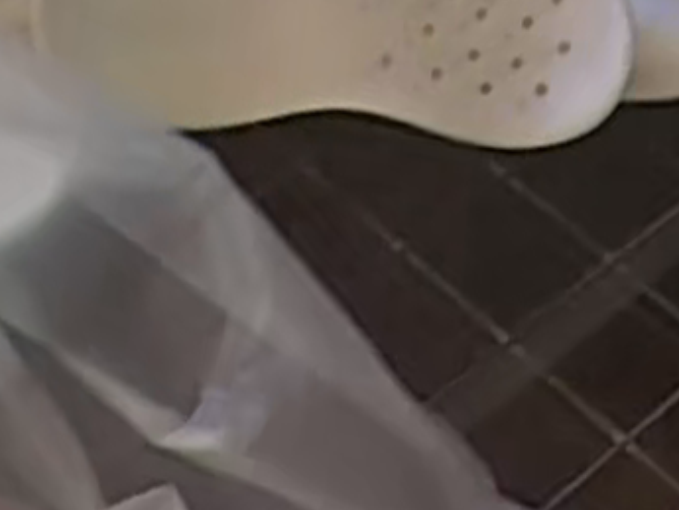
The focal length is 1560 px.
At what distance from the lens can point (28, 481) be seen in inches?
22.23

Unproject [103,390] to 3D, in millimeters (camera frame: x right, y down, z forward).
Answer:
(-85, 49, 560)

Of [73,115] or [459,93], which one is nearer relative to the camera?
[73,115]

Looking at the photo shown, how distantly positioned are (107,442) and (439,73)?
253 mm

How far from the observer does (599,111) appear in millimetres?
718

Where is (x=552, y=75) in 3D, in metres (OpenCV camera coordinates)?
(0.097, -0.082, 0.711)

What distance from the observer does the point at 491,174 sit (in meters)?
0.73

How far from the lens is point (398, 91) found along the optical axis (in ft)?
2.34

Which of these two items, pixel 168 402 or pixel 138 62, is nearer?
pixel 168 402

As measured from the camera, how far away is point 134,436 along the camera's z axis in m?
0.56

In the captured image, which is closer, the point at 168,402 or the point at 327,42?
the point at 168,402

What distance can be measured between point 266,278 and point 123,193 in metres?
0.06

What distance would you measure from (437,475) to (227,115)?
0.769ft

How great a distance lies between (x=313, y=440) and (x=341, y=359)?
0.03m

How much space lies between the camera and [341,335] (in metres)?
0.57

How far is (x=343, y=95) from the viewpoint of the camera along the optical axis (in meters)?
0.71

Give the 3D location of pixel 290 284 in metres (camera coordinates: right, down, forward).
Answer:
(-0.018, 0.011, 0.566)

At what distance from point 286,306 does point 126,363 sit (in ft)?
0.20

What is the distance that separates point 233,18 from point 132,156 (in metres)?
0.19

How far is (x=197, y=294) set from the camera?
562 millimetres

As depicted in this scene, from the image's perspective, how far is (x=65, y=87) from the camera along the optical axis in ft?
1.72
